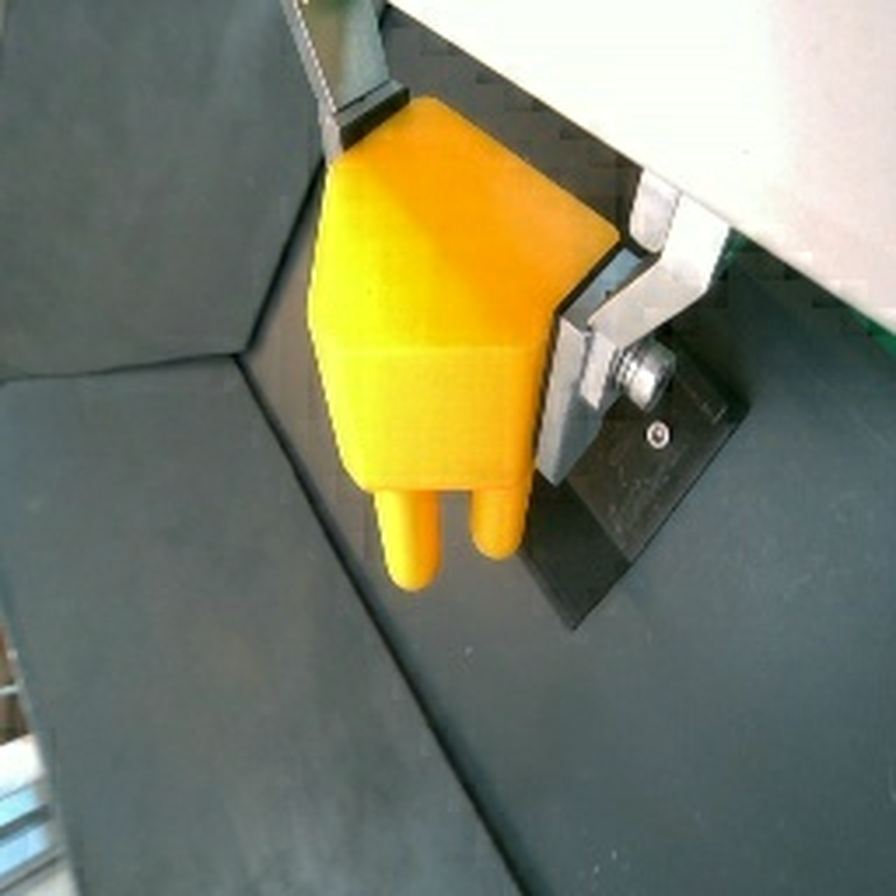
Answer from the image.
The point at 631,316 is 17.6 cm above the work surface.
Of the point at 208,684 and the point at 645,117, the point at 208,684 is lower.
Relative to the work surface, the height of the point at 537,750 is 0.0 cm.
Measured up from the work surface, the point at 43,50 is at 12.6 cm.
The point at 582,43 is 20.8 cm above the work surface.
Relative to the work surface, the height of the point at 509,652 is 0.0 cm.
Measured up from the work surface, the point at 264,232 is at 1.7 cm.
